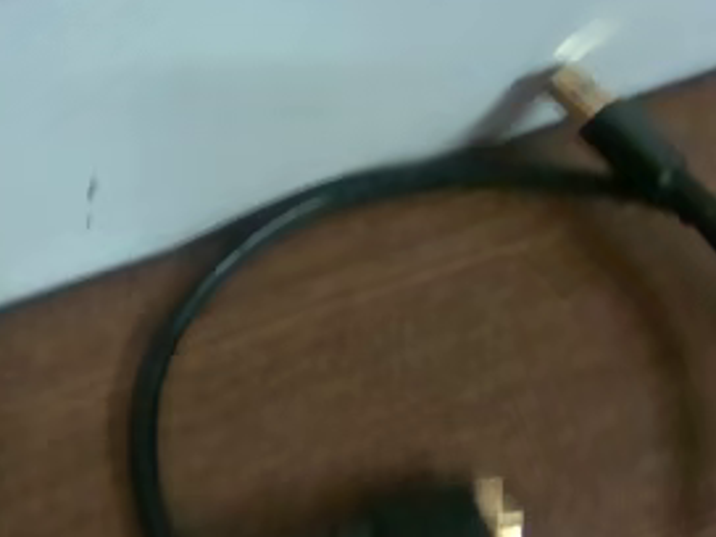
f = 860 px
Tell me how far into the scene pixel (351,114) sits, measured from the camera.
about 0.181 meters
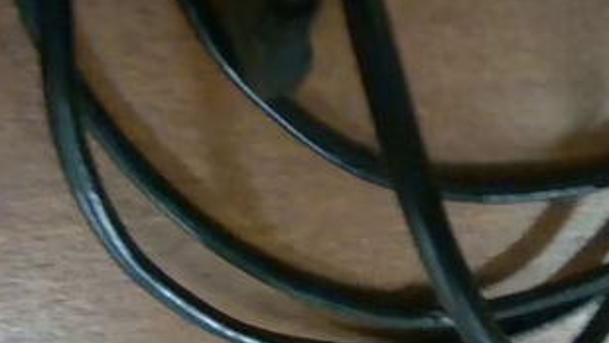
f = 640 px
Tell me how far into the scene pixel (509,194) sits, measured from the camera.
about 0.149 meters
